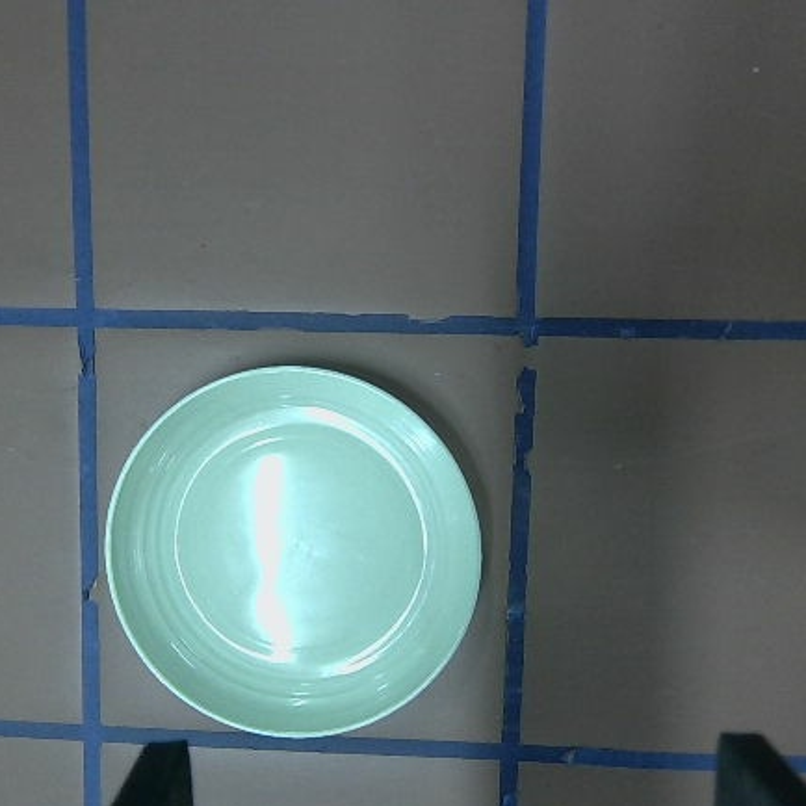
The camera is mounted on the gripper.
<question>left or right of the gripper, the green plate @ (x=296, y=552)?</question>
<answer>left</answer>
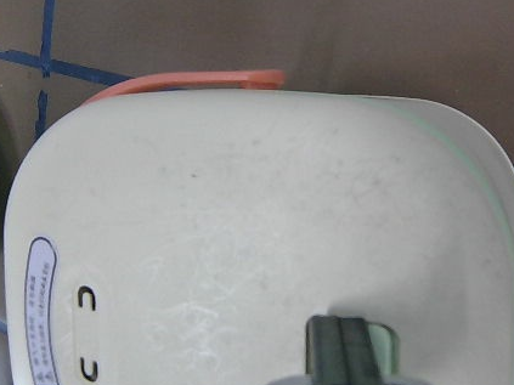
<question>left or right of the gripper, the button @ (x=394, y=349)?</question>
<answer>right</answer>
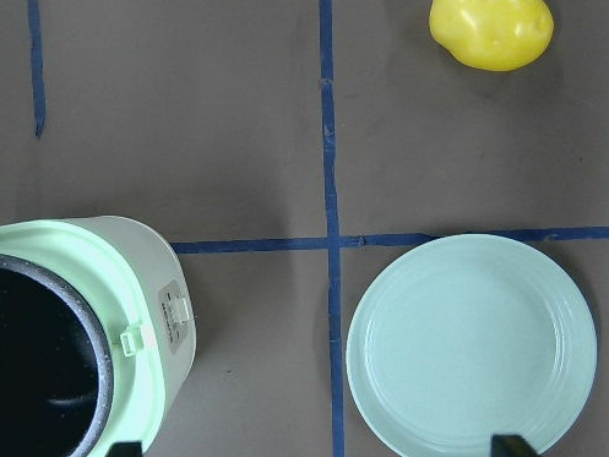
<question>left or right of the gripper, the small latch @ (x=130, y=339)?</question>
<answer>left</answer>
